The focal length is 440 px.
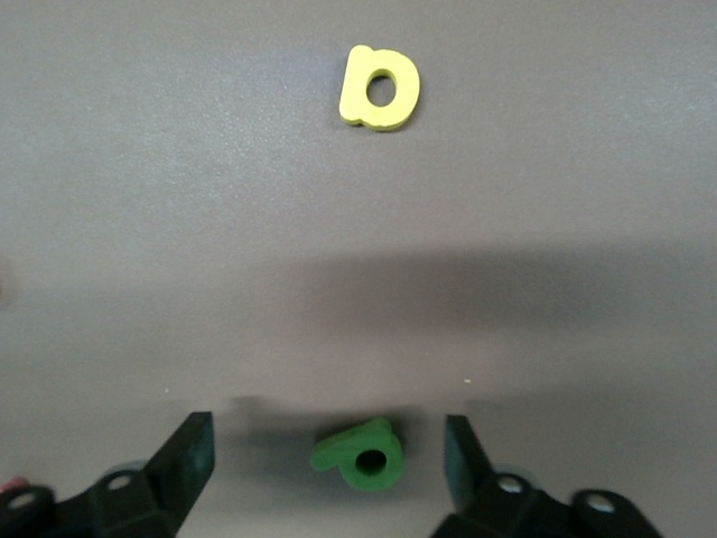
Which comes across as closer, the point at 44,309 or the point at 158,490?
the point at 158,490

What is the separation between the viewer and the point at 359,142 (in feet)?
0.50

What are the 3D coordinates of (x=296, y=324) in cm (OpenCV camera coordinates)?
(-2.4, 2.0, 16.3)

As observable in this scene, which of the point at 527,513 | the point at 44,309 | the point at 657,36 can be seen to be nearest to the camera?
the point at 527,513

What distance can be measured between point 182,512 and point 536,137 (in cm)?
16.4

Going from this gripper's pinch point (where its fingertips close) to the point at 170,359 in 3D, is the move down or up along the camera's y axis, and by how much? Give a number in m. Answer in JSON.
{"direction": "up", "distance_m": 0.026}

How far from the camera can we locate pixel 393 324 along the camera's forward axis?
0.527 ft

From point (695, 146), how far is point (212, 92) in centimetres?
16.9

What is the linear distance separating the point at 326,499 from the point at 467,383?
0.239 ft

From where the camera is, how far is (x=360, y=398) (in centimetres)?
16.5

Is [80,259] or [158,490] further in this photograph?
[80,259]

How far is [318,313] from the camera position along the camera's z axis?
0.530 ft

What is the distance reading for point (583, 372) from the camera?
15.9 cm

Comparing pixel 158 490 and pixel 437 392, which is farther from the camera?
pixel 437 392

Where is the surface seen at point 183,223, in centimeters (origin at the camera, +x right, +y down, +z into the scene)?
(-6.6, -1.7, 16.0)

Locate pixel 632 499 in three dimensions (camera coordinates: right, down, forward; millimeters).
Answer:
(104, 88, 165)

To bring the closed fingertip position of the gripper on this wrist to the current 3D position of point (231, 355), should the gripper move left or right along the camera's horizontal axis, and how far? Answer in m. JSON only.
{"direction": "left", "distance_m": 0.039}

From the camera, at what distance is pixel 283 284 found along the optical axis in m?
0.16

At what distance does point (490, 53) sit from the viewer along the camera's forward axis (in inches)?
5.80

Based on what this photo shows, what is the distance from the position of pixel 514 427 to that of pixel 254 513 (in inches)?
4.28

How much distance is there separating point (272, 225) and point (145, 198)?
0.160 feet

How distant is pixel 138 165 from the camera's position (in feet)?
0.52

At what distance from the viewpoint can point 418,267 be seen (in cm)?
15.8

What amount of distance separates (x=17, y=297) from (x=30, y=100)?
0.07 m

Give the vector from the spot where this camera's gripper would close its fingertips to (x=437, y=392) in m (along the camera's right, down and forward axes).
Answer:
(0.039, -0.014, -0.001)

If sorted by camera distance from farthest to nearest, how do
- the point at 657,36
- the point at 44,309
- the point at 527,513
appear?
the point at 44,309 > the point at 657,36 > the point at 527,513

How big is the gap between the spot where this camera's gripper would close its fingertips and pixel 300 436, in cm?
1.4
